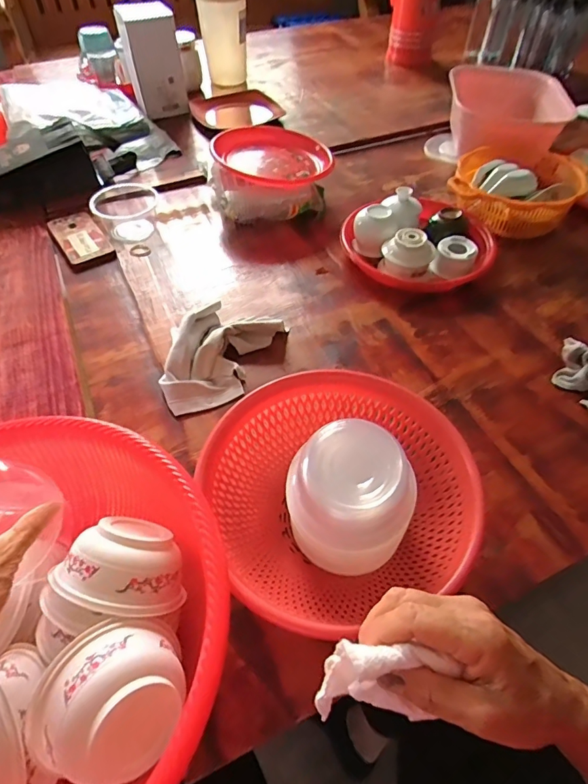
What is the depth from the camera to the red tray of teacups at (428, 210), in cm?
76.8
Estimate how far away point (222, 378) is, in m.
0.592
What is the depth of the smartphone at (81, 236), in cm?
81.3
